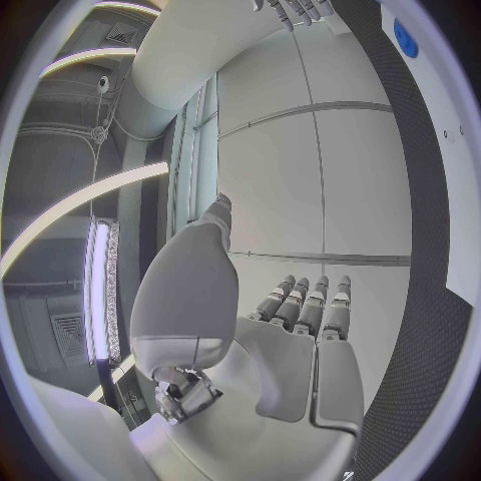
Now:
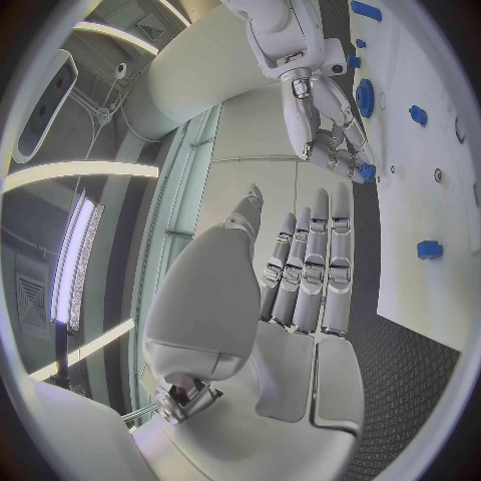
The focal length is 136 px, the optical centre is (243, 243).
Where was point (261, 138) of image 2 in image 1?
[267, 97]
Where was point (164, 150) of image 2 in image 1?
[169, 143]
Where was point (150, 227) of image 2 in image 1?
[172, 223]
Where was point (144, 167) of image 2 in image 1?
[153, 167]
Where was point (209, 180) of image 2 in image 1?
[222, 157]
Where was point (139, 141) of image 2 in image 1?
[142, 144]
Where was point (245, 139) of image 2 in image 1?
[250, 103]
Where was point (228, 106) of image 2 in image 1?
[225, 74]
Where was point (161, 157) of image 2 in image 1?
[167, 151]
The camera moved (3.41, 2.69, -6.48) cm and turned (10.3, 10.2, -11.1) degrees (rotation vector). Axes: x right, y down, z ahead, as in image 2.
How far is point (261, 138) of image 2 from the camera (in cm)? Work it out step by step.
Match in image 1: (267, 97)
Lens distortion: too large to triangulate
Depth by eye ≈ 116.7 cm
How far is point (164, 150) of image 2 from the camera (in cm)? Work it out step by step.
Match in image 1: (169, 143)
Lens distortion: too large to triangulate
Depth by eye ≈ 165.0 cm
